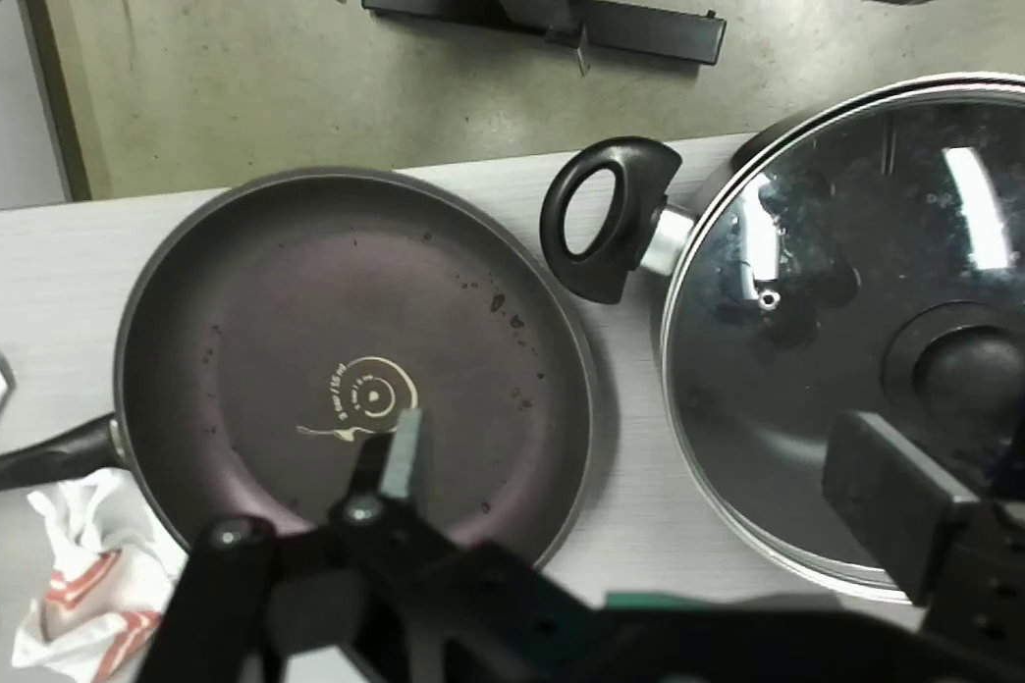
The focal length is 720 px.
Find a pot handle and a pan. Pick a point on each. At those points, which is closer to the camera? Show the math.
Pot handle: pixel (634, 217), depth ≈ 34.9 cm
Pan: pixel (353, 362), depth ≈ 50.5 cm
Depths: 34.9 < 50.5
Closer: pot handle
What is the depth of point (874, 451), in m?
0.142
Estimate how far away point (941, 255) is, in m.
0.323
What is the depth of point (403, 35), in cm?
133.1
